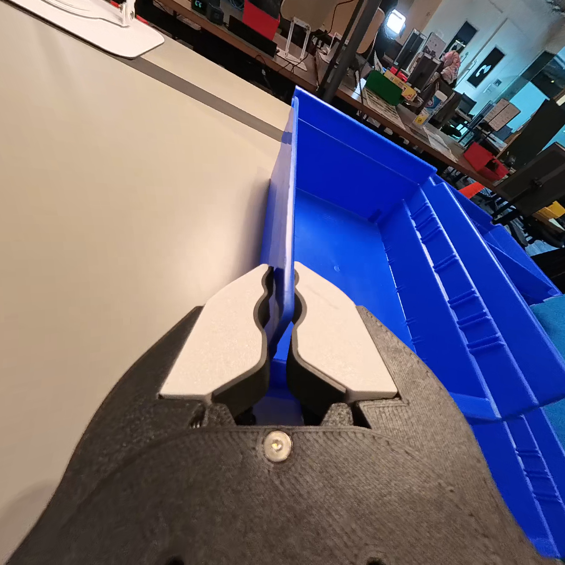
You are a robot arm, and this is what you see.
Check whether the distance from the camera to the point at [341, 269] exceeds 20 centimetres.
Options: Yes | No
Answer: Yes
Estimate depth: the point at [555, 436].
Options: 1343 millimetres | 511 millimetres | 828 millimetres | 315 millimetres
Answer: 315 millimetres
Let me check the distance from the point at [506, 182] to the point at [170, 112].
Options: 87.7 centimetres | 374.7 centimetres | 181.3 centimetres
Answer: 181.3 centimetres
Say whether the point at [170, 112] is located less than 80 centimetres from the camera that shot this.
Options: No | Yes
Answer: Yes
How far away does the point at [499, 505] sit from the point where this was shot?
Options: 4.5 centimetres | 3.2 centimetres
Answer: 4.5 centimetres
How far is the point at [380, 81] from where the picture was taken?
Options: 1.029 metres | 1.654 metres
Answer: 1.654 metres
